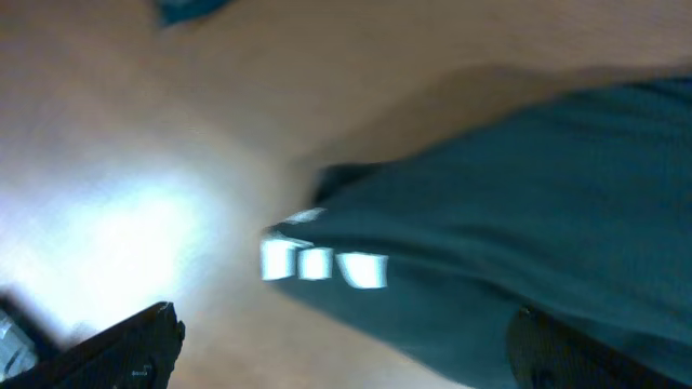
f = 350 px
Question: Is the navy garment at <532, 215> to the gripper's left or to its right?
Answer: right

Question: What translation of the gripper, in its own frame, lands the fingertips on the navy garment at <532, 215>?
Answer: right: 11.4 cm, down: 2.9 cm and forward: 11.6 cm

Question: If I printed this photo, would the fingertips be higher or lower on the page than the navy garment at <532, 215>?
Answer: lower

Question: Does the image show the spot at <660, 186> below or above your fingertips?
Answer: above

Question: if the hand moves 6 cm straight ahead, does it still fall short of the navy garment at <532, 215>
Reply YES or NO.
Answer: YES

